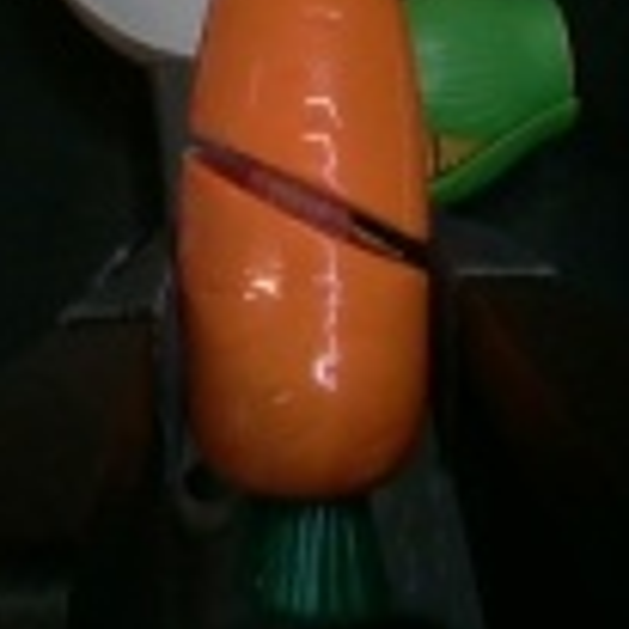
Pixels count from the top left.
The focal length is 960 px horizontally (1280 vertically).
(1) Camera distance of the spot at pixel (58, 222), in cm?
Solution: 27.5 cm
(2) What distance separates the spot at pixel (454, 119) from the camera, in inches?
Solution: 10.3 in
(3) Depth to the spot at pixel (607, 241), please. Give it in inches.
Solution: 11.6 in
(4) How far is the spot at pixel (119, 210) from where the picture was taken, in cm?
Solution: 27.8 cm
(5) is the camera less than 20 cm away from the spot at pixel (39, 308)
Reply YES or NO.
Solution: NO
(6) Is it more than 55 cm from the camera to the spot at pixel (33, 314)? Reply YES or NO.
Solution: NO
